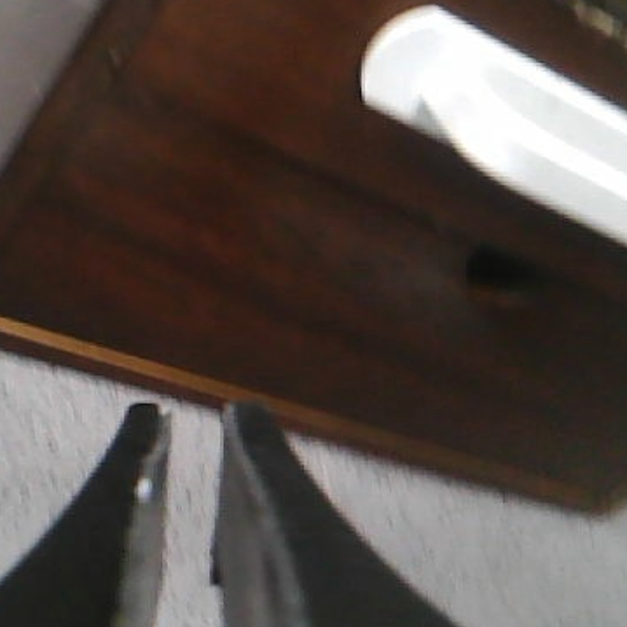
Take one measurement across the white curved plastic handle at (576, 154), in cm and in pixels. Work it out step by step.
Physical span ~ 3.3 cm
Endpoints: (547, 205), (606, 102)
Span in the image = sqrt((606 - 547)**2 + (205 - 102)**2) = 119 px
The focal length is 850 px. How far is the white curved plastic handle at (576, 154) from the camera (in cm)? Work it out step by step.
Distance = focal length * physical span / span in the image = 850 * 3.3 / 119 = 23.6 cm
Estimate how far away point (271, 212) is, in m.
0.253
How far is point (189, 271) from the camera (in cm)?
26.3
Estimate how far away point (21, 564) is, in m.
0.070
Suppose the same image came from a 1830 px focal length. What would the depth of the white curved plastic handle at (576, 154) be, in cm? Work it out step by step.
Distance = focal length * physical span / span in the image = 1830 * 3.3 / 119 = 50.7 cm
